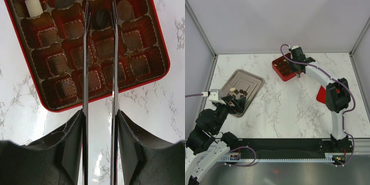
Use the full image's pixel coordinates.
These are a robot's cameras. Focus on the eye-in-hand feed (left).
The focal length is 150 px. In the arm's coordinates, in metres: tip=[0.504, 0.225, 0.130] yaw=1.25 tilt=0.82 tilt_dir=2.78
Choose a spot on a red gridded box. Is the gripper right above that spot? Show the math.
Red gridded box: at (66, 88)
Where the gripper would land: (97, 102)
Gap right in the picture ≈ -0.053 m
Gap up in the picture ≈ 0.023 m
Picture right, in the arm's axes = (cos(yaw), sin(yaw)) = (cos(1.25), sin(1.25)) = (0.315, 0.949)
Picture up, in the arm's axes = (-sin(yaw), cos(yaw)) = (-0.949, 0.315)
Move = gap right × picture right + gap up × picture up = -0.053 × (0.315, 0.949) + 0.023 × (-0.949, 0.315) = (-0.039, -0.043) m
Target = tip + move = (0.504, 0.225) + (-0.039, -0.043) = (0.465, 0.182) m
Distance to move = √((-0.039)² + (-0.043)²) = 0.058 m
Lined up (within 0.02 m)? 0.058 ≥ 0.02, so no
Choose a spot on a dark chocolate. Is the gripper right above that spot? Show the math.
Dark chocolate: at (101, 17)
Where the gripper would land: (97, 102)
Gap right in the picture ≈ 0.006 m
Gap up in the picture ≈ 0.124 m
Picture right, in the arm's axes = (cos(yaw), sin(yaw)) = (cos(1.25), sin(1.25)) = (0.315, 0.949)
Picture up, in the arm's axes = (-sin(yaw), cos(yaw)) = (-0.949, 0.315)
Move = gap right × picture right + gap up × picture up = 0.006 × (0.315, 0.949) + 0.124 × (-0.949, 0.315) = (-0.116, 0.045) m
Target = tip + move = (0.504, 0.225) + (-0.116, 0.045) = (0.388, 0.270) m
Distance to move = √((-0.116)² + 0.045²) = 0.124 m
Lined up (within 0.02 m)? 0.124 ≥ 0.02, so no
